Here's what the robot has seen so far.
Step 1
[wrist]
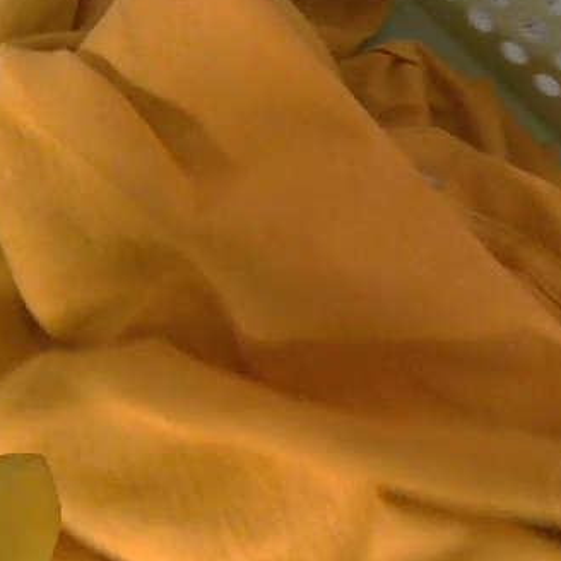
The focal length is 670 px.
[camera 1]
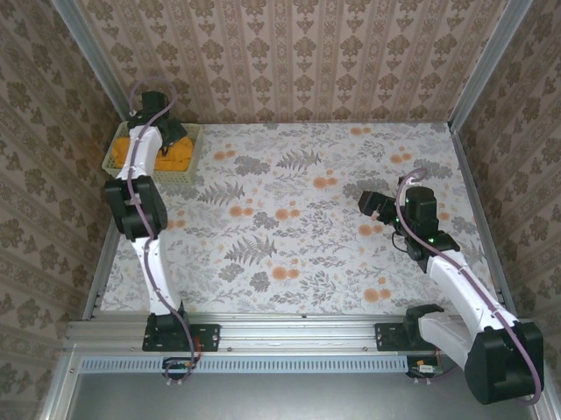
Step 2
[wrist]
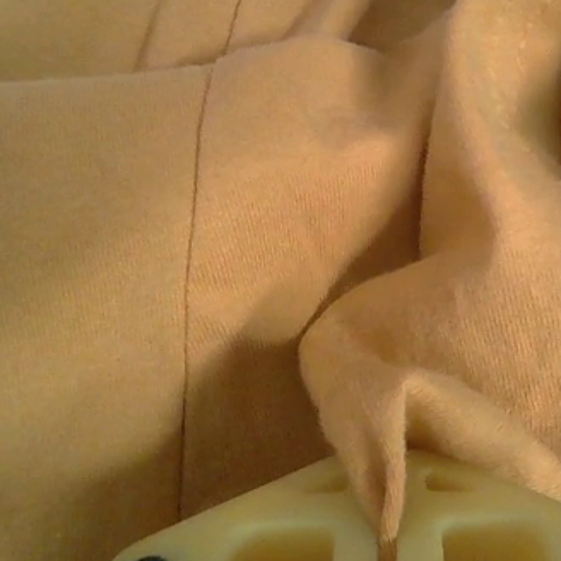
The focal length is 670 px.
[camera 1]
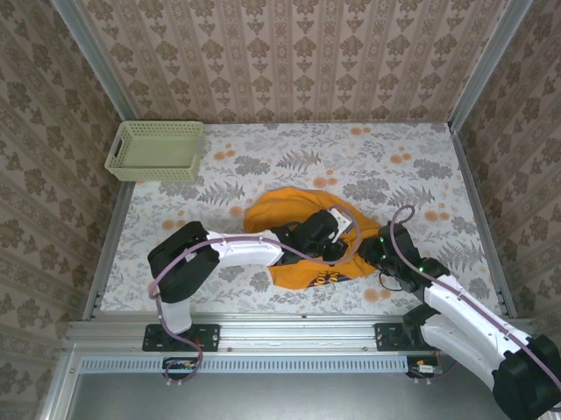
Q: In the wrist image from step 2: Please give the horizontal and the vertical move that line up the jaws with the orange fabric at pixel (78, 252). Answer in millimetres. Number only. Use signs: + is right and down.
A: [-41, -31]
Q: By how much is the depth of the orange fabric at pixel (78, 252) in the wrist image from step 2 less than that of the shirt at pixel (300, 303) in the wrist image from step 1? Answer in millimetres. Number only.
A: 27
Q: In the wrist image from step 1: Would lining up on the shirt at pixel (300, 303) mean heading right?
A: no
